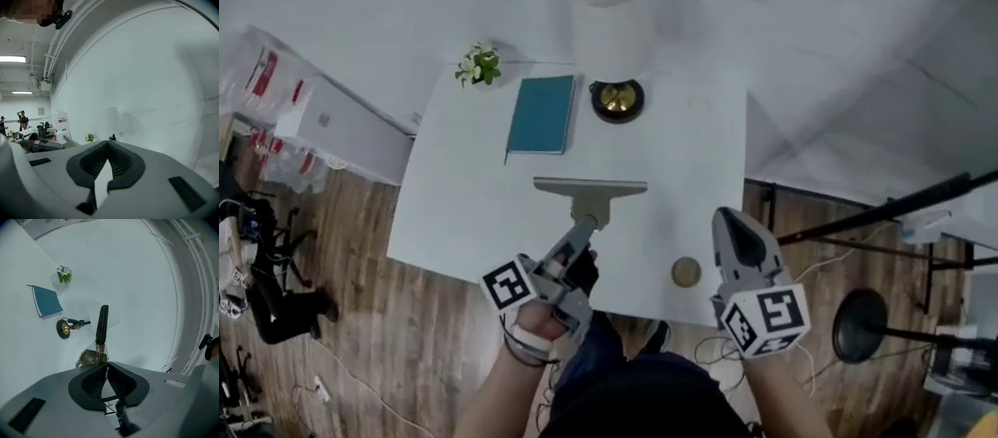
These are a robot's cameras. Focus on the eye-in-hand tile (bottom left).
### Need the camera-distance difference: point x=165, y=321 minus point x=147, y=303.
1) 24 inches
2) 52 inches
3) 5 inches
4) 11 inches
3

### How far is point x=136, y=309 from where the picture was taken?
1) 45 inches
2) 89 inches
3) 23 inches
3

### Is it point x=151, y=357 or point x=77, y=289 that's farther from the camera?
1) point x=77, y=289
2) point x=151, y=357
2

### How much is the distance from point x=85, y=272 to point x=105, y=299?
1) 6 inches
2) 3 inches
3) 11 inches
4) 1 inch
3

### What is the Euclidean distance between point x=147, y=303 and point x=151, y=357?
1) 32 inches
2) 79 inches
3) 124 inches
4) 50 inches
1

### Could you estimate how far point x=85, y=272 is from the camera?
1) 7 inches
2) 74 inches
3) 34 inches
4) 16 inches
4

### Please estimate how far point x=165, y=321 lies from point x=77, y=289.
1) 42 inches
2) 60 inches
1

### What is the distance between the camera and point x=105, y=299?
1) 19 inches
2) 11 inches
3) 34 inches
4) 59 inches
1

